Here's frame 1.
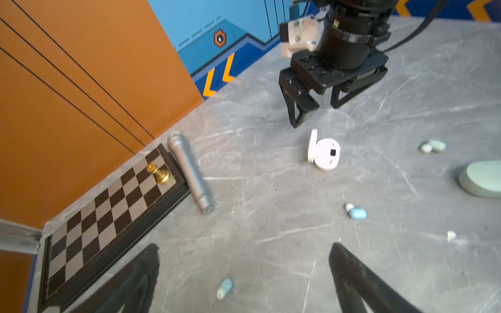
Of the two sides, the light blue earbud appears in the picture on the right.
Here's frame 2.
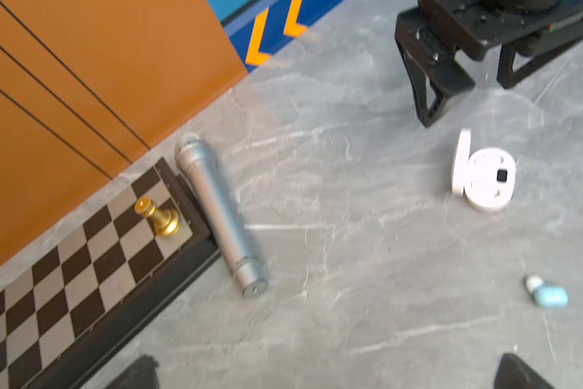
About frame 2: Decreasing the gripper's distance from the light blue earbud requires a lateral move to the right.
